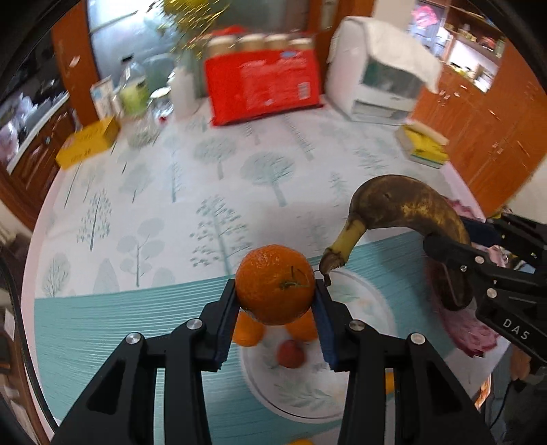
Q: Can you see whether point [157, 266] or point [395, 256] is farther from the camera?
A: Point [395, 256]
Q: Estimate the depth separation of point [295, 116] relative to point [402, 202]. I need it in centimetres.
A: 34.3 cm
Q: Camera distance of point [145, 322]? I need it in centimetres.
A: 20.4 cm
